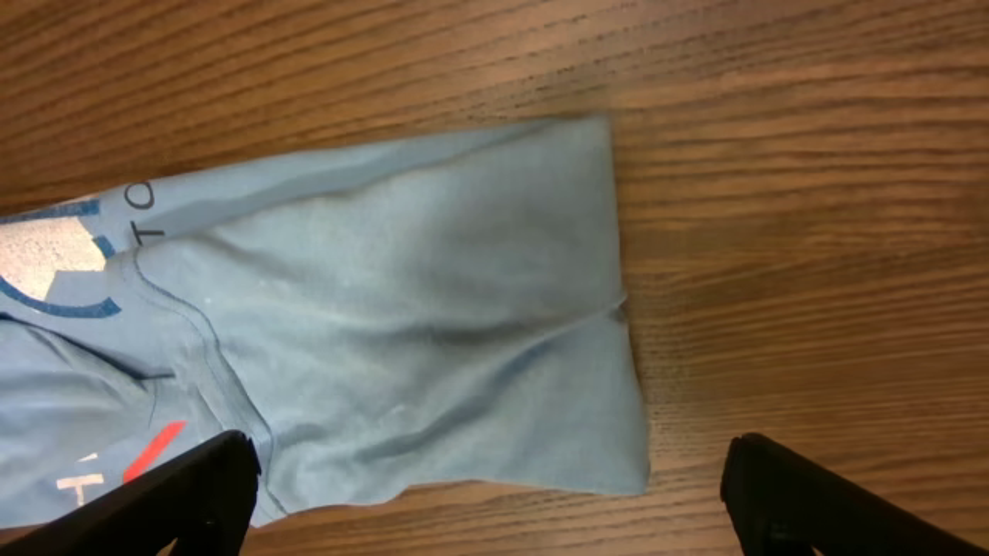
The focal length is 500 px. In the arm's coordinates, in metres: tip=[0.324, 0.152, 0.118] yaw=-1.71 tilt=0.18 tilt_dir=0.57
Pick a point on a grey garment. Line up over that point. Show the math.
Grey garment: pixel (382, 323)
Where the gripper would land: (527, 275)
Offset right in the picture ≈ -0.061 m
Offset up in the picture ≈ -0.021 m
Picture right, in the arm's axes = (cos(yaw), sin(yaw)) = (cos(-1.71), sin(-1.71)) = (-0.139, -0.990)
Picture up, in the arm's axes = (-sin(yaw), cos(yaw)) = (0.990, -0.139)
Move = offset right · picture right + offset up · picture up = -0.061 · (-0.139, -0.990) + (-0.021) · (0.990, -0.139) = (-0.012, 0.063) m
Goal = tip + move = (0.324, 0.152) + (-0.012, 0.063) = (0.312, 0.215) m
Length of the move = √((-0.012)² + 0.063²) = 0.064 m
Lined up before the move (within 0.02 m)? 0.064 ≥ 0.02, so no
